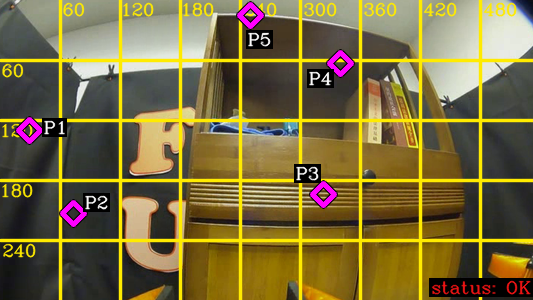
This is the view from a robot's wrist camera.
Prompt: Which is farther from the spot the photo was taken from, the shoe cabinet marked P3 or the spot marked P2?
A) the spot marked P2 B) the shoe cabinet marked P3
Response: A)

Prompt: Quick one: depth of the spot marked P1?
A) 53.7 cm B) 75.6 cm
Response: A)

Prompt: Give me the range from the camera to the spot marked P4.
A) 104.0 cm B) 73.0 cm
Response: B)

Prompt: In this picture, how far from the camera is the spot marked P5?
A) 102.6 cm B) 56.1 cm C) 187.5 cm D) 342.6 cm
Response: B)

